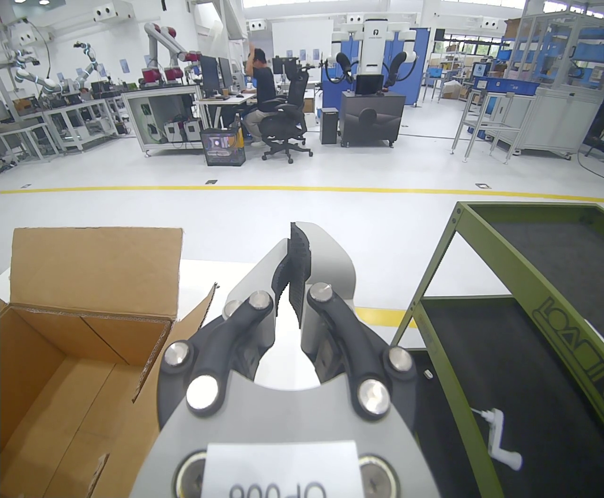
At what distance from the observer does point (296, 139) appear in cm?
342.6

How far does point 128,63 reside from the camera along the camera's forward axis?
4502mm

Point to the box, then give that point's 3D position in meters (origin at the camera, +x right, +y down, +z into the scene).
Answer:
(71, 330), at (-0.341, 0.141, 0.331)

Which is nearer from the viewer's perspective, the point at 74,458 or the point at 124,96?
the point at 74,458

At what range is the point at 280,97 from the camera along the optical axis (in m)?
2.946

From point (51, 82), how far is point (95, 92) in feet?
2.302

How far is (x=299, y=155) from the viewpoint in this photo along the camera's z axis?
10.260 feet

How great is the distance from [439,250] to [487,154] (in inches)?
144.16

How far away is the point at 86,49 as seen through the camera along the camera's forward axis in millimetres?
3805

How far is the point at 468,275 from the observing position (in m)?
1.315

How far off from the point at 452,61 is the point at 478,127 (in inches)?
150.78

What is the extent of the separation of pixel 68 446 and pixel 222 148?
2974 mm

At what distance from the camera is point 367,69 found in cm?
278.8

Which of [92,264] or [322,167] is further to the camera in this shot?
[322,167]

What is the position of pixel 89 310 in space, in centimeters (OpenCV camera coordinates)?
(-28.1, 9.8, 30.2)

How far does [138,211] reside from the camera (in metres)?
2.105

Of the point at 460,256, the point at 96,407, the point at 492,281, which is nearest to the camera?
the point at 96,407

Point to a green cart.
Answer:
[519,307]

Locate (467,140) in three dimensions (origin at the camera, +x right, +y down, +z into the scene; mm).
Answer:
(2862, -1617, 3516)
